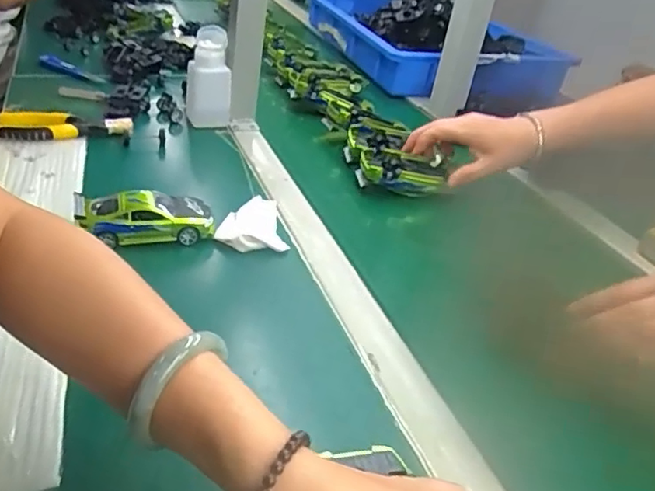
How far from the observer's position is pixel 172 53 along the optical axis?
966 millimetres

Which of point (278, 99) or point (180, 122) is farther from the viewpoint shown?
point (278, 99)

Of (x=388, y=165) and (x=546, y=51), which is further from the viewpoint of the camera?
(x=546, y=51)

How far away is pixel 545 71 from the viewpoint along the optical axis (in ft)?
3.47

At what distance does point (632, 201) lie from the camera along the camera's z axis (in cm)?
90.2

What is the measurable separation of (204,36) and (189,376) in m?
0.62

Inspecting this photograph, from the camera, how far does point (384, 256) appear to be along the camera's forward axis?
0.75m

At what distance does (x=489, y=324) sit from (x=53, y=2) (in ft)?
4.06

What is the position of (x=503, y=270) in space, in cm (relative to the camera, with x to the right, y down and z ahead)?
(20.7, 2.9, 72.5)

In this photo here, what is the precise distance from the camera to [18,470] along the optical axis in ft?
1.08

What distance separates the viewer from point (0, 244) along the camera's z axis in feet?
0.98

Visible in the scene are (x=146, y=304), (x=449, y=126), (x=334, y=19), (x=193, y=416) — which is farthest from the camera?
(x=334, y=19)

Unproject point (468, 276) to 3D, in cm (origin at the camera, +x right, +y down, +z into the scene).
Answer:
(16.9, 3.7, 73.5)

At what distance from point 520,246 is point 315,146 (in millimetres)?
323

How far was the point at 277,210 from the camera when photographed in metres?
0.63

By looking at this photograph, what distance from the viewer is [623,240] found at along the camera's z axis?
2.242ft

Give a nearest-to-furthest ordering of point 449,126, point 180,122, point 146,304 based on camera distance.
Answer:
point 146,304 < point 449,126 < point 180,122

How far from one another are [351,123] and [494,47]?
1.248ft

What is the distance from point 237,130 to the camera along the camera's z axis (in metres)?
0.80

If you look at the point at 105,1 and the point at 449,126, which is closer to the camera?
the point at 449,126

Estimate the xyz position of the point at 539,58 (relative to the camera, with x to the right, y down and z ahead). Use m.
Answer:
(0.364, -0.325, 1.055)

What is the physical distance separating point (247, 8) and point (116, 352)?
0.61 meters

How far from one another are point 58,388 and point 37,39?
3.101ft
